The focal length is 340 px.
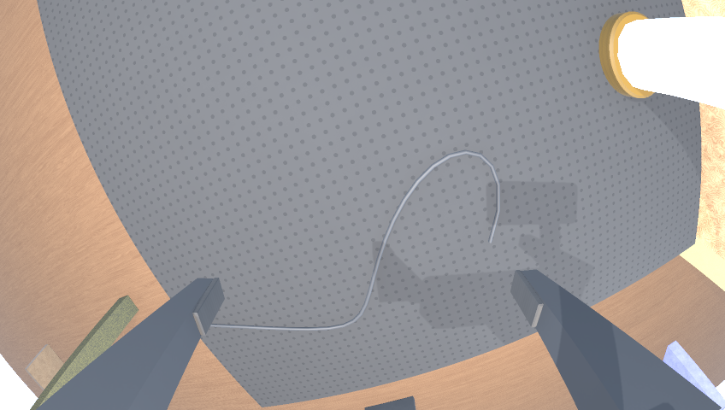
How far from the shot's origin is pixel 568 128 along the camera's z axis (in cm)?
28.1

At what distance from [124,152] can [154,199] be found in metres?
0.06

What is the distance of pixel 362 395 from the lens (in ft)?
5.46

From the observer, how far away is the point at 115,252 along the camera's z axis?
4.391 feet

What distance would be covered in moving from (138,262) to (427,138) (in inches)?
62.67

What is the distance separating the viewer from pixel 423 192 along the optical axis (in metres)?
0.30

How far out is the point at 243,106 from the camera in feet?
0.90

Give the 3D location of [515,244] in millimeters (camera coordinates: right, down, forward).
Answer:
(160, 42, 326)

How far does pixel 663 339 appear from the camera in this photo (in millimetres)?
1637

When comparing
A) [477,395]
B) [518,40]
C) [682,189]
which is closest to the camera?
[518,40]

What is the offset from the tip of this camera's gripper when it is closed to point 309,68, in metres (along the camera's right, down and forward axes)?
(-0.046, -0.144, 0.149)

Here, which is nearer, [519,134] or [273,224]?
[519,134]

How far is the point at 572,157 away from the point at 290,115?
27.4 cm

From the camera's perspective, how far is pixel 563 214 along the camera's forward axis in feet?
1.03

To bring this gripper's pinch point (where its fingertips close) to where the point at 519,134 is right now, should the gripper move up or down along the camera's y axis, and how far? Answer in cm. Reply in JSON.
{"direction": "up", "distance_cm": 9.5}

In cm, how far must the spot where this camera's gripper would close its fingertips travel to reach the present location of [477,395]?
203.5

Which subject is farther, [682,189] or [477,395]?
[477,395]

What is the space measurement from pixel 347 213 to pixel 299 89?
0.12 metres

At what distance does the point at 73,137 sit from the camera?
112.5 cm

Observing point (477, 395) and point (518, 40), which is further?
point (477, 395)

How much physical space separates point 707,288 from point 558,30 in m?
2.76

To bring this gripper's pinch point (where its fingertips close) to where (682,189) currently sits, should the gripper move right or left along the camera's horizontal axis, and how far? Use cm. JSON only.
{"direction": "right", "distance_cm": 41.9}

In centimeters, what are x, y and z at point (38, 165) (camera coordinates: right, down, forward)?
(-167.1, -20.5, 116.5)

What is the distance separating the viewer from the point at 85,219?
4.185 feet

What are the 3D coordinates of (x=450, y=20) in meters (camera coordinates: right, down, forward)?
(0.074, -0.155, 0.249)

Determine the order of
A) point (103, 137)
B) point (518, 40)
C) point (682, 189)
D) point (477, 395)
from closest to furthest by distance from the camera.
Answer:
1. point (518, 40)
2. point (103, 137)
3. point (682, 189)
4. point (477, 395)

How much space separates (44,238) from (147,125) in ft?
6.39
